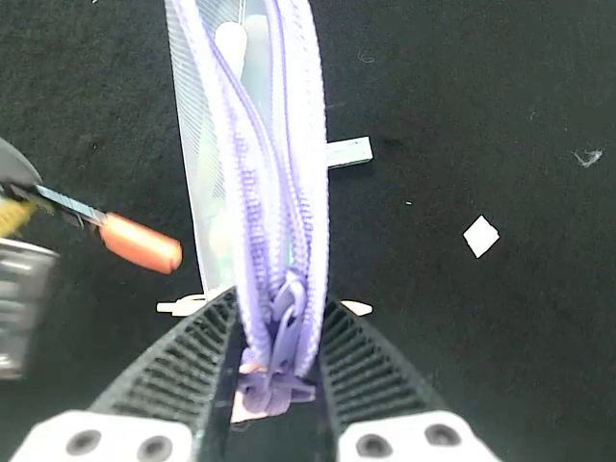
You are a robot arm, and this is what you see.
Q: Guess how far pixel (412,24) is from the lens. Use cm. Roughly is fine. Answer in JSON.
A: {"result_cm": 33}
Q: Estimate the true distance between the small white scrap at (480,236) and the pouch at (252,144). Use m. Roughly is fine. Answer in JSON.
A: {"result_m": 0.25}
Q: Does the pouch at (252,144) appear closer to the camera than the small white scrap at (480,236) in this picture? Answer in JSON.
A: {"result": true}
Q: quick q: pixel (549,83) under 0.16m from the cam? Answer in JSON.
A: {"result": false}
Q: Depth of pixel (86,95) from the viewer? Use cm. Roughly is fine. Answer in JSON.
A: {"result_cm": 30}
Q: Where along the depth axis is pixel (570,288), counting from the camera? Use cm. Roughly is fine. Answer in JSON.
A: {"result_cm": 32}
